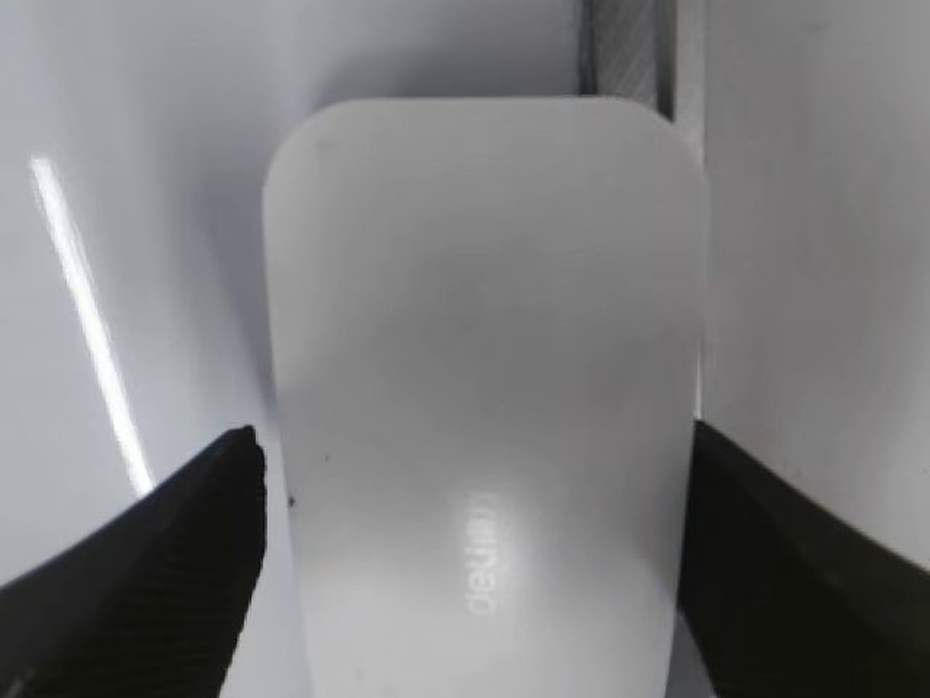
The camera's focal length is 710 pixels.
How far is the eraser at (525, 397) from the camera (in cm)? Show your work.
Physical size ≈ 6.3 cm
Opposite edges: (276, 397), (695, 397)
Size in pixels = 695 - 276 = 419 px
Depth = focal length × physical size / size in pixels = 710 × 6.3 / 419 = 10.7 cm
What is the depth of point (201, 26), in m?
0.12
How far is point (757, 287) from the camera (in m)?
0.14
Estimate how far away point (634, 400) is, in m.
0.10
